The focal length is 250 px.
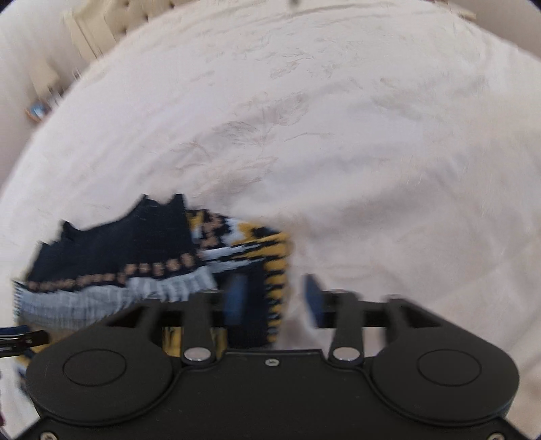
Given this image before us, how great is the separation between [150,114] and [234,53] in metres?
0.223

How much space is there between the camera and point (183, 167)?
28.4 centimetres

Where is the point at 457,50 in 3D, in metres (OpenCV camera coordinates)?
(0.352, -0.328, 0.300)

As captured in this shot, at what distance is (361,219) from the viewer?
0.643 feet

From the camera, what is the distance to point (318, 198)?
216mm

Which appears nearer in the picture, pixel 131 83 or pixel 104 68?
pixel 131 83

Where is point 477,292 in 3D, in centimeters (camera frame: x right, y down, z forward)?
(15.1, 5.3, 13.6)

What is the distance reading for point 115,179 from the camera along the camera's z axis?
1.035 feet

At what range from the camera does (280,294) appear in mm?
179

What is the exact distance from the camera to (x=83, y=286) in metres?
0.224

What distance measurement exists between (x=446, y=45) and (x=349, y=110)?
0.340 metres

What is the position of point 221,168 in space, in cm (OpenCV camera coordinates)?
(-5.8, -5.8, 26.6)

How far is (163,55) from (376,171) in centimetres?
72.7

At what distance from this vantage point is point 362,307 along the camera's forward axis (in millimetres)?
84

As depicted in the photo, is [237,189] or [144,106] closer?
[237,189]

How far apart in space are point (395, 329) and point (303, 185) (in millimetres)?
175

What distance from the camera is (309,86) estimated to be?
31.2 cm

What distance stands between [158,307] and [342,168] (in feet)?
0.647

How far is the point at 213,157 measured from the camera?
0.278 m

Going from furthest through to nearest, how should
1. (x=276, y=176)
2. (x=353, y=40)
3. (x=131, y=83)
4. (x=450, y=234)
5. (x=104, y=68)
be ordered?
1. (x=104, y=68)
2. (x=131, y=83)
3. (x=353, y=40)
4. (x=276, y=176)
5. (x=450, y=234)

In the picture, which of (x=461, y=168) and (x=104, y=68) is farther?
(x=104, y=68)

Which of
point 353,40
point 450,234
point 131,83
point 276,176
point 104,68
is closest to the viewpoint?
point 450,234

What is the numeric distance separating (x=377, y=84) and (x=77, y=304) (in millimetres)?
466
